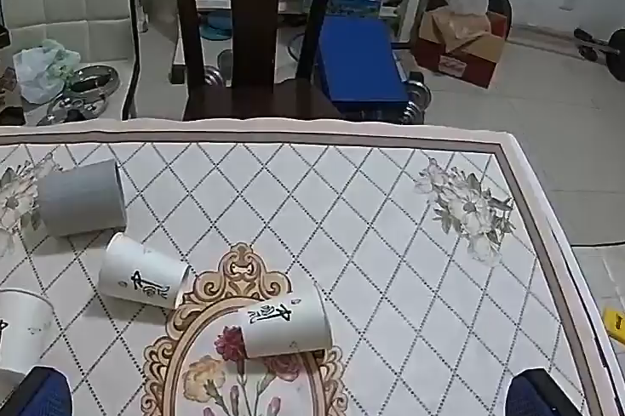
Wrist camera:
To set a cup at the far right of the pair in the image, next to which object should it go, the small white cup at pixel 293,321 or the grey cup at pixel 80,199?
The small white cup
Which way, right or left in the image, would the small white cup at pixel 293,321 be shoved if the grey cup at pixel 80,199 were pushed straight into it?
Right
